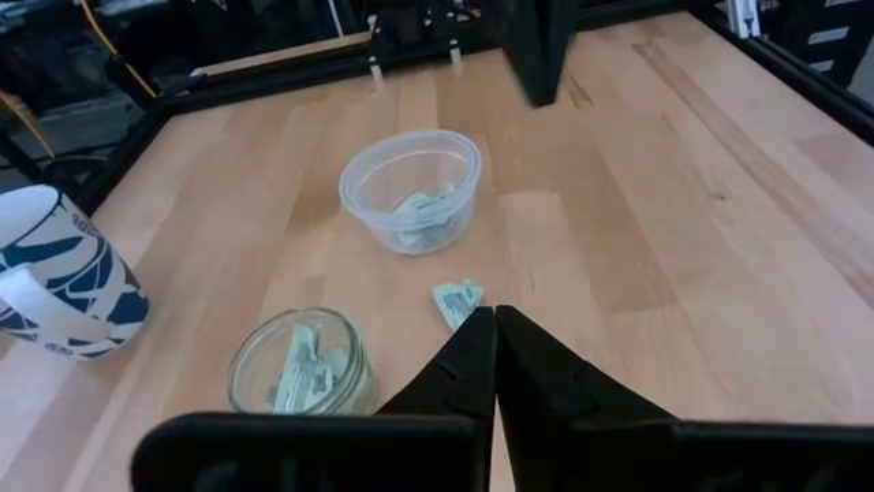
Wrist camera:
If the mug shifted slightly right in the frame, would the horizontal distance between the mug and the white plastic cup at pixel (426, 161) shrink?
Answer: yes
To push the mug closer to the white plastic cup, which way in the camera image should the gripper shove it, left or right?
Answer: right
Sweeping upward from the bottom border of the picture, would the mug be reached after the white plastic cup?
Answer: no
With scissors working down from the picture's top, which of the white plastic cup or the mug do they reach first?
Answer: the white plastic cup
